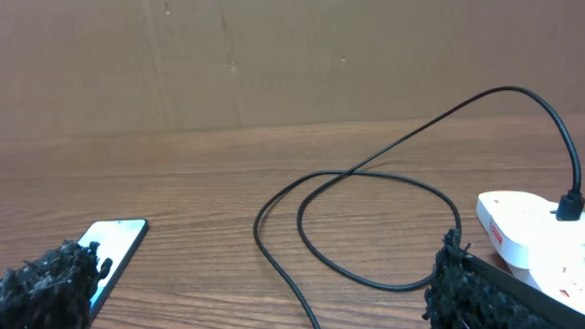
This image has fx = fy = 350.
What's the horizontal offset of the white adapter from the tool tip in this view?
right 21.2 centimetres

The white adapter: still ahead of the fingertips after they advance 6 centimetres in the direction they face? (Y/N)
Y

